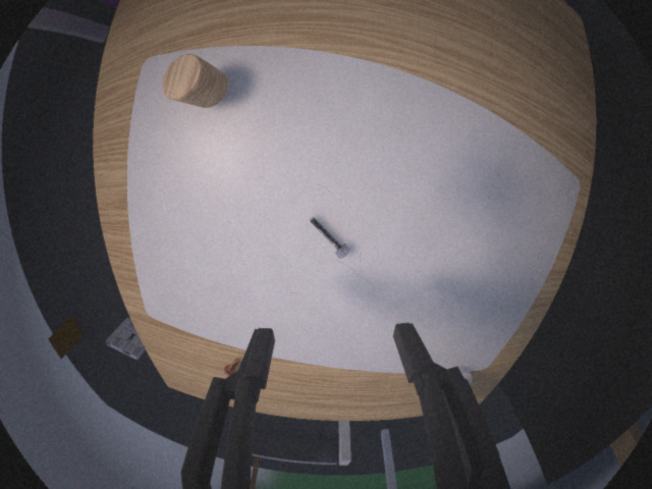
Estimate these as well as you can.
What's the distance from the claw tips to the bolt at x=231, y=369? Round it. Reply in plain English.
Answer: The gap is 0.24 m.
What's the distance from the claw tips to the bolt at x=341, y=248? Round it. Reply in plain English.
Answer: The gap is 0.09 m.
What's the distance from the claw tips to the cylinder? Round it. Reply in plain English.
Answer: The gap is 0.20 m.
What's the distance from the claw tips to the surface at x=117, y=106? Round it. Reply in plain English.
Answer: The gap is 0.34 m.
